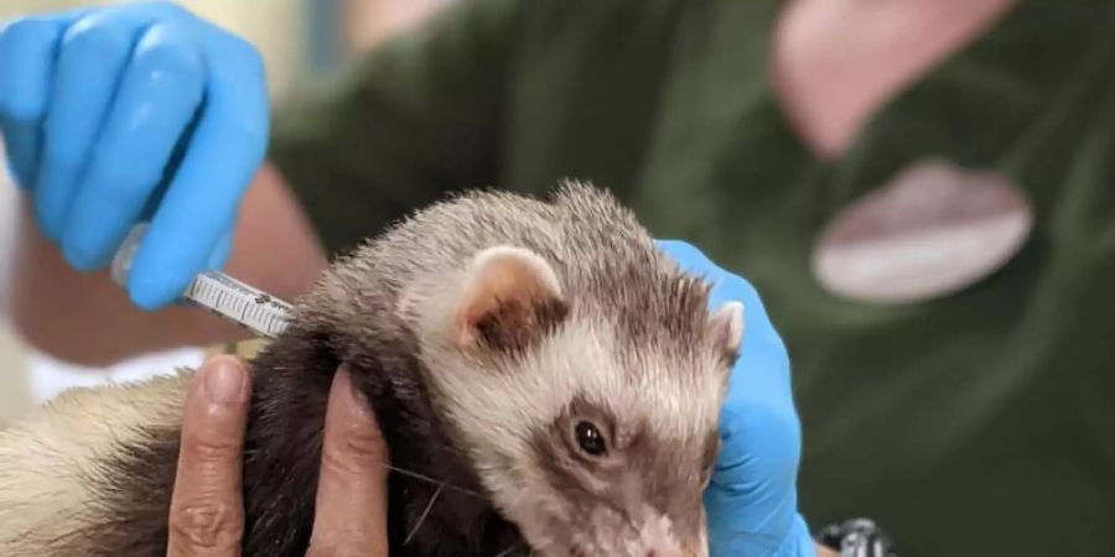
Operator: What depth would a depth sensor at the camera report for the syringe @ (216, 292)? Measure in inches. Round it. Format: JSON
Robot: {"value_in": 20}
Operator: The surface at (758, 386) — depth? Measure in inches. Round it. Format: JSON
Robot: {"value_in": 19}
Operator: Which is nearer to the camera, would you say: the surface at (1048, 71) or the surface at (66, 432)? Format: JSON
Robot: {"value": "surface at (66, 432)"}
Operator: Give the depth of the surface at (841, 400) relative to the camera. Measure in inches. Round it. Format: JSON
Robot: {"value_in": 24}
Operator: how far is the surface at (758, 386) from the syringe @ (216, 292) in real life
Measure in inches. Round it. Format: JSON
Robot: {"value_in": 6}
